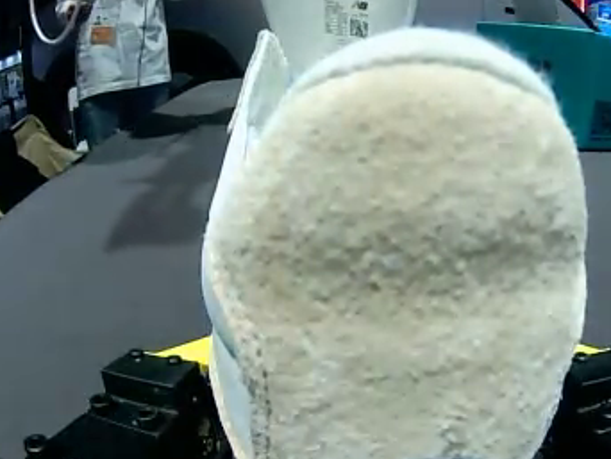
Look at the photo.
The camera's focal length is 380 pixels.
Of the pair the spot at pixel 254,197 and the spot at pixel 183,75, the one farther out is the spot at pixel 183,75.
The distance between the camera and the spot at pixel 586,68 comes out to 0.298 m.
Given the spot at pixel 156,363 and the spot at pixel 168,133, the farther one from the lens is the spot at pixel 168,133.
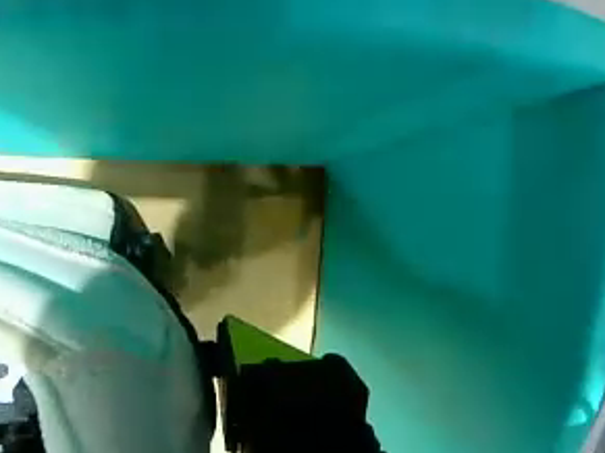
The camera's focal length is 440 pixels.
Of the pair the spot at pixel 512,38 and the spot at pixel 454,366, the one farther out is the spot at pixel 454,366.
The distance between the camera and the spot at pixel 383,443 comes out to 0.119 m.
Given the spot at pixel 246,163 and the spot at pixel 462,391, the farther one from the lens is the spot at pixel 246,163.
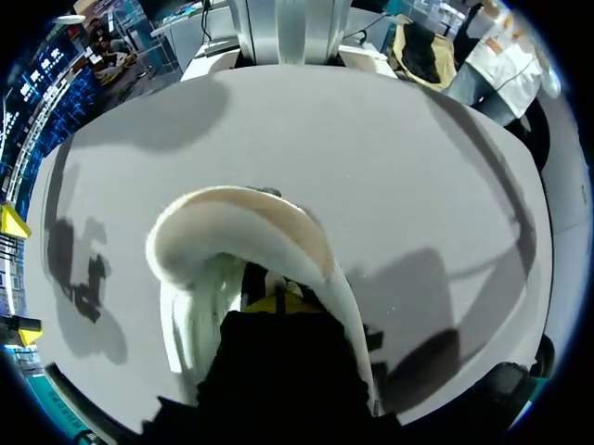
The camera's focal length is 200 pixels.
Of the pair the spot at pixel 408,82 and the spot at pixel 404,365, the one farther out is the spot at pixel 408,82.
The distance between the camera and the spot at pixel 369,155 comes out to 0.173 m.
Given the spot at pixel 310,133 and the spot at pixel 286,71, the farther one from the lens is the spot at pixel 286,71.
